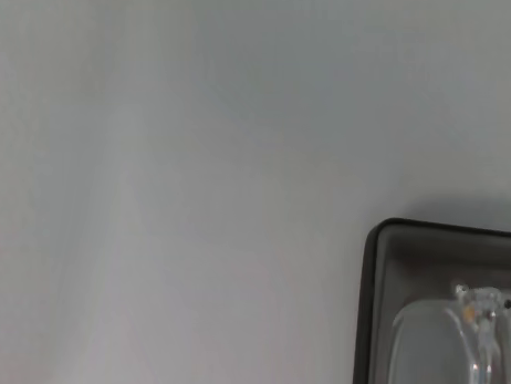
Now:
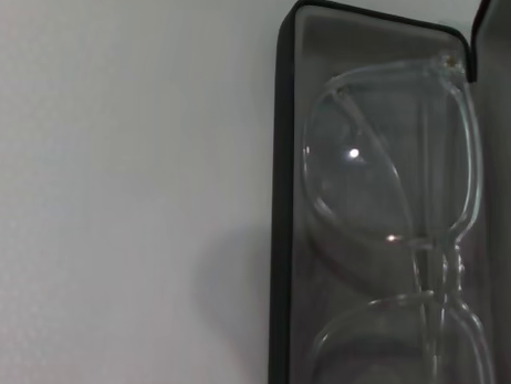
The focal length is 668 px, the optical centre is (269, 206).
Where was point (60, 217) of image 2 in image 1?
[185, 366]
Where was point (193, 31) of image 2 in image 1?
[306, 193]
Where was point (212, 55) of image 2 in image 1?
[323, 214]
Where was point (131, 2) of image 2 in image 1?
[253, 170]
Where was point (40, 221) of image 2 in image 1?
[169, 370]
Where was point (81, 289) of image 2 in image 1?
out of view
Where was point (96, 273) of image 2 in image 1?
out of view
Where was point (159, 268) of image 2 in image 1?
out of view
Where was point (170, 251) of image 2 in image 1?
out of view
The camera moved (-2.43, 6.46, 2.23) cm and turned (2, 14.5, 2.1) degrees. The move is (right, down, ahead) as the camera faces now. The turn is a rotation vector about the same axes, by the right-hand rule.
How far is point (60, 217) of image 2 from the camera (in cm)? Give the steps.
In image 1: (185, 366)
Lens distortion: small
Without the rotation = (185, 366) rotated by (-2, -14.5, -2.1) degrees = (9, 409)
Parallax in y = 409 - 217 = 192 px
Pixels from centre = 409 - 206 = 203 px
Depth = (focal length * move down - pixels from centre * move ahead) / parallax = (668 * 6.46 - 203 * 2.23) / 192 = (4315.28 - 452.69) / 192 = 3862.59 / 192 = 20.1 cm
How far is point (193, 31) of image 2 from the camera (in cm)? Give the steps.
In image 1: (306, 193)
Lens distortion: small
Without the rotation = (306, 193) rotated by (-2, -14.5, -2.1) degrees = (135, 218)
Parallax in y = 218 - 31 = 187 px
Pixels from centre = 218 - 206 = 12 px
Depth = (focal length * move down - pixels from centre * move ahead) / parallax = (668 * 6.46 - 12 * 2.23) / 187 = (4315.28 - 26.76) / 187 = 4288.52 / 187 = 22.9 cm
